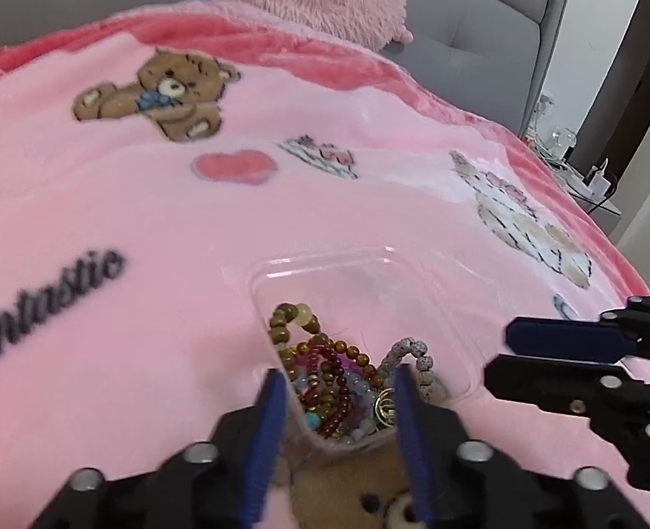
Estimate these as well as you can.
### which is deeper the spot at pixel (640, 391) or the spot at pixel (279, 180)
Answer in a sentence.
The spot at pixel (279, 180) is the more distant one.

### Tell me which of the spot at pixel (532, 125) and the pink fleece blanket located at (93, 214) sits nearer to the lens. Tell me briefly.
Should be the pink fleece blanket located at (93, 214).

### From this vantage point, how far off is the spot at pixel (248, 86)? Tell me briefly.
Depth: 48.1 cm.

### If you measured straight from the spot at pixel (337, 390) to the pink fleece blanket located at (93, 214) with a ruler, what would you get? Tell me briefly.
Close to 21.0 cm.

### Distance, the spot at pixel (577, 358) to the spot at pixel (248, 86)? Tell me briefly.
About 49.0 cm, straight-line.

